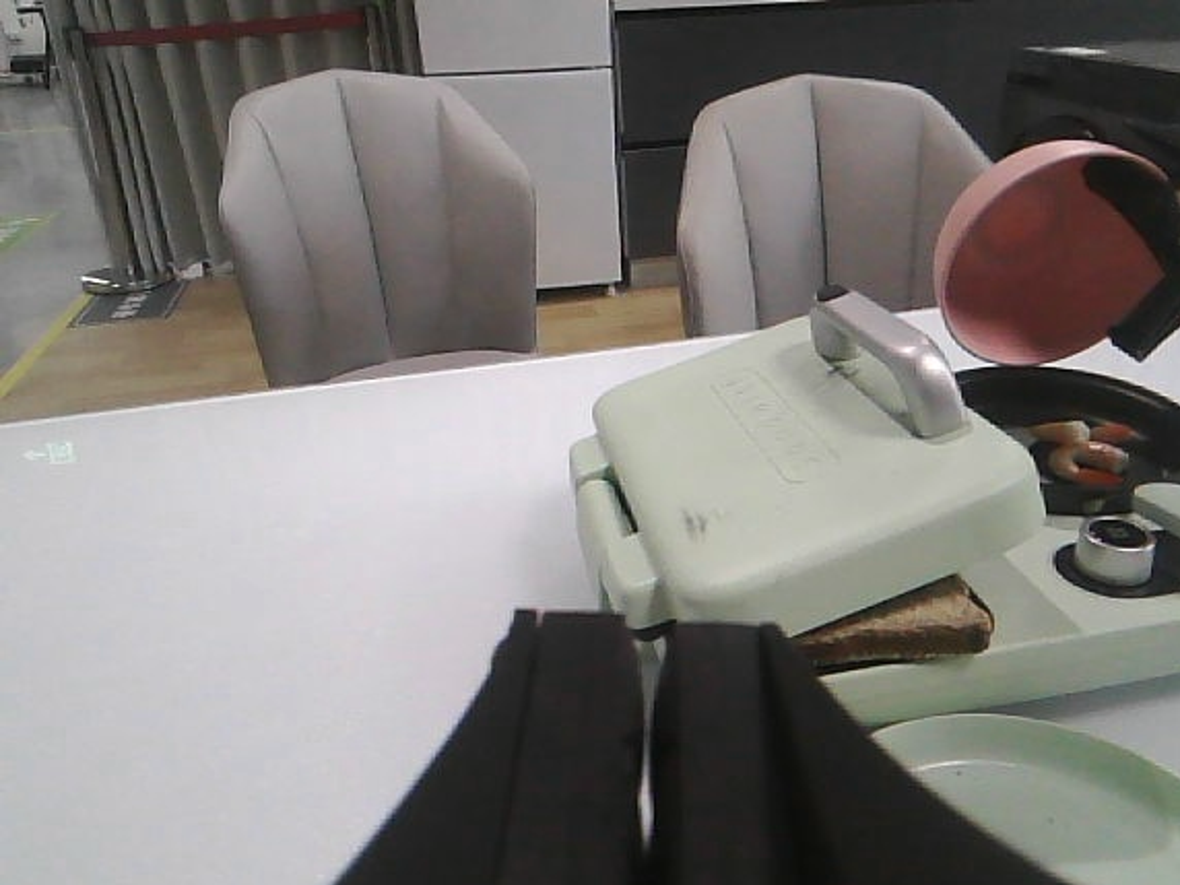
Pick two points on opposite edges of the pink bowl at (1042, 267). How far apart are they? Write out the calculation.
True span ≈ 12.2 cm
Edge pixels: (1051, 143), (1051, 359)
Span in the image = 359 − 143 = 216 px
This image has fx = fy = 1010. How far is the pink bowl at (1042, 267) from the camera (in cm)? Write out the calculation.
Distance from the camera = focal length × true span ÷ span in the image = 1010 × 12.2 ÷ 216 = 57.0 cm
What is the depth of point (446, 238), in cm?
169.2
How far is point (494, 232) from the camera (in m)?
1.665
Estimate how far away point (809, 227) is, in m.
1.437
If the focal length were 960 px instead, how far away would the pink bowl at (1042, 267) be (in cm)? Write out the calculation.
Distance from the camera = focal length × true span ÷ span in the image = 960 × 12.2 ÷ 216 = 54.2 cm
